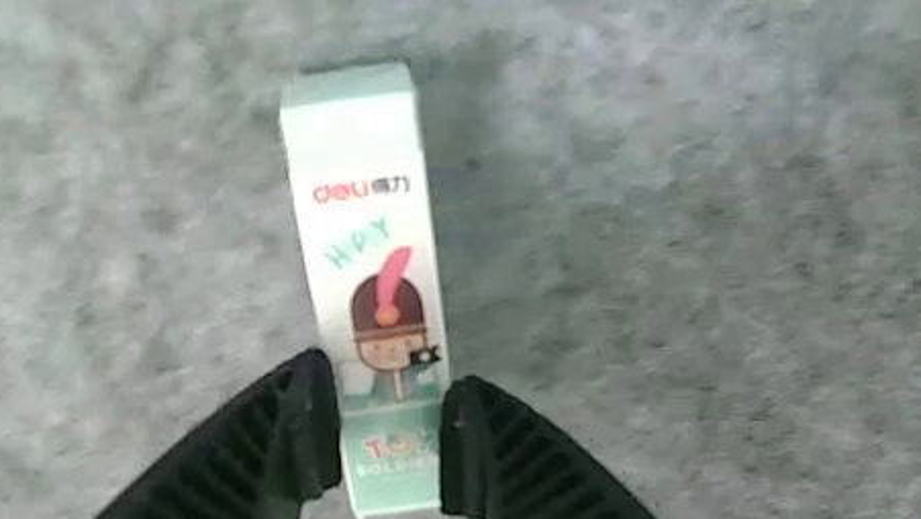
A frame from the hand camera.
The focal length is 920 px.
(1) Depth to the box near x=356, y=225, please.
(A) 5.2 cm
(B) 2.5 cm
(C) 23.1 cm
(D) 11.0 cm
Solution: (D)
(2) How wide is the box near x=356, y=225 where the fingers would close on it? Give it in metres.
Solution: 0.016 m
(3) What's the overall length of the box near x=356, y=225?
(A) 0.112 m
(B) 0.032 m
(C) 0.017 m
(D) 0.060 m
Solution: (D)
